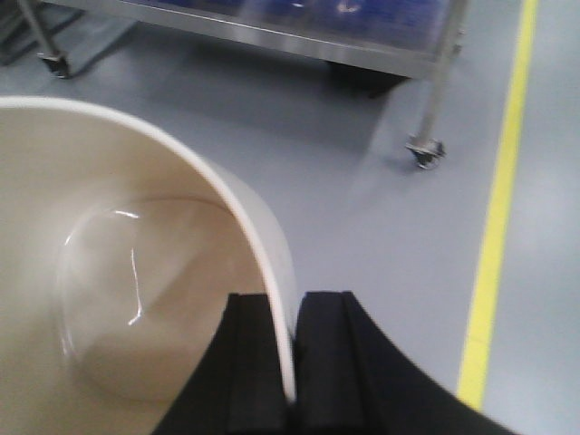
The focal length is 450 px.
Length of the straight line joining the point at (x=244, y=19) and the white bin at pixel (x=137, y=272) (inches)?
52.9 in.
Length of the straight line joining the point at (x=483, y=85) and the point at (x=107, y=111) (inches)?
73.5 in.
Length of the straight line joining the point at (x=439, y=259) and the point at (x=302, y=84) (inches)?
36.6 in.
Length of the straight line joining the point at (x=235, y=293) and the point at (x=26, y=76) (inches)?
84.1 in.
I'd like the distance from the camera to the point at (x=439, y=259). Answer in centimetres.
123.1 cm.
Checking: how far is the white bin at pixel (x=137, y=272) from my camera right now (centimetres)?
20.8 cm.
